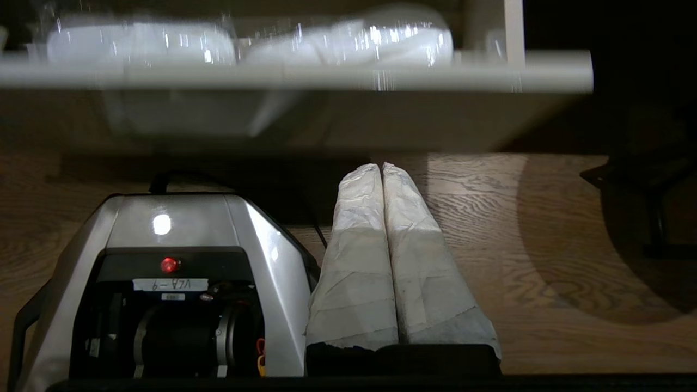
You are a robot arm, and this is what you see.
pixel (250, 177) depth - 0.851 m
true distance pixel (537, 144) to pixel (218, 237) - 0.738 m
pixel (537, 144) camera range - 0.831 m
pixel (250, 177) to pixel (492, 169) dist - 0.581 m
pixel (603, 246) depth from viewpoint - 0.807 m
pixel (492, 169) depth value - 0.829 m
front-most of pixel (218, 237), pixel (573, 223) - pixel (218, 237)
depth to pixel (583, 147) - 0.827 m
